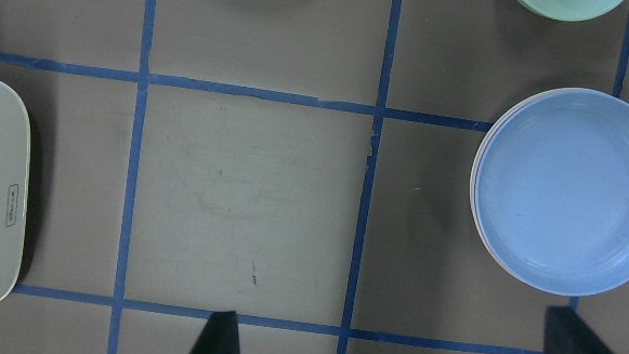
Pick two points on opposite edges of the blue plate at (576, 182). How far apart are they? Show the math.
True size: about 20.9 cm
Edge pixels: (574, 89), (574, 295)
Size in the image = 295 - 89 = 206 px
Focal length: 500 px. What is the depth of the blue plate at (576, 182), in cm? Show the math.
Distance = focal length * true size / size in the image = 500 * 20.9 / 206 = 50.7 cm
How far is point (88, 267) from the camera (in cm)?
52.7
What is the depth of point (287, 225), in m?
0.528
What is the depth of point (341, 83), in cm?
51.6
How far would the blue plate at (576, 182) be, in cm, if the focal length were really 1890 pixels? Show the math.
Distance = focal length * true size / size in the image = 1890 * 20.9 / 206 = 191.8 cm
